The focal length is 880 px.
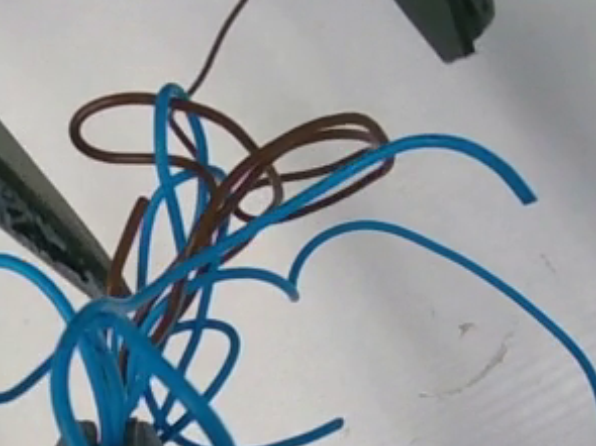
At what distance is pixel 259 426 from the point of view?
0.361 m

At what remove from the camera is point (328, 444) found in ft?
1.151

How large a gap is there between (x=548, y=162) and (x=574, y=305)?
5.3 centimetres

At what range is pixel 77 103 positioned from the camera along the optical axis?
0.421m

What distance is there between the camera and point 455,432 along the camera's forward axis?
33.7 cm

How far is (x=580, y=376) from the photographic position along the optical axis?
328mm

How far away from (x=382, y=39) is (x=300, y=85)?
37 mm

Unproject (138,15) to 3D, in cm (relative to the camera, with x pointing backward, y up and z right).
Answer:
(-41.8, 9.9, -7.8)

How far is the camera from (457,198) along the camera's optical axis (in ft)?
1.161

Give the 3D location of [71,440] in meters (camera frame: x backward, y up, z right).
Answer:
(-0.113, -0.030, -0.031)

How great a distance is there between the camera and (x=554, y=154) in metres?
0.345

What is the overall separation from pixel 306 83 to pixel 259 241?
69 mm

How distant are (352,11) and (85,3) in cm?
13.6

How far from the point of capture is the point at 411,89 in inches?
14.48

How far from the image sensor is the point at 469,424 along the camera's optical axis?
0.336 meters

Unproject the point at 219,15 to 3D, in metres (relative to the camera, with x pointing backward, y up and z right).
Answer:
(-0.403, 0.093, -0.038)

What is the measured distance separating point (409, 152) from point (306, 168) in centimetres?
4.3

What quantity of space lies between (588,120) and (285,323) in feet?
0.439
